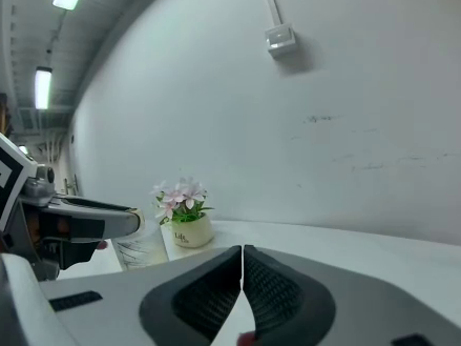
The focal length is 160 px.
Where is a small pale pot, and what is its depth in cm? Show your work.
Position in the image: (197, 232)
Endpoints: (173, 236), (213, 228)
Span in the image = sqrt((213 - 173)^2 + (236 - 228)^2) = 41 px
Actual span: about 11.2 cm
Distance from the camera = focal length * actual span / span in the image = 160 * 11.2 / 41 = 43.7 cm
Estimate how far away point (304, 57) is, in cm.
39.3
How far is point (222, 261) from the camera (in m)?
0.091
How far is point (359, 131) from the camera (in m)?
0.355
